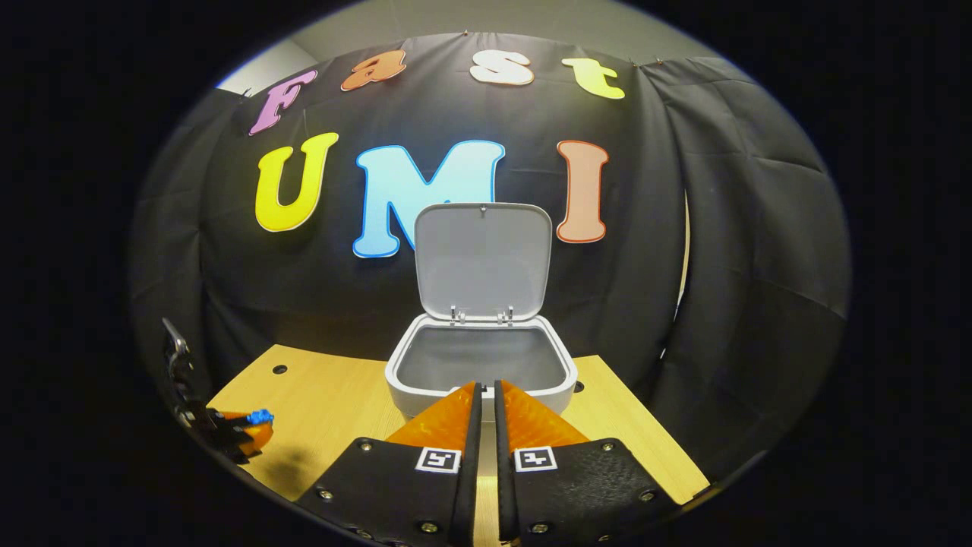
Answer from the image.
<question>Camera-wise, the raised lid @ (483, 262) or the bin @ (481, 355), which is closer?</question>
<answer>the raised lid</answer>
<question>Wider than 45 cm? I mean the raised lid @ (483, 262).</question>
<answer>no</answer>
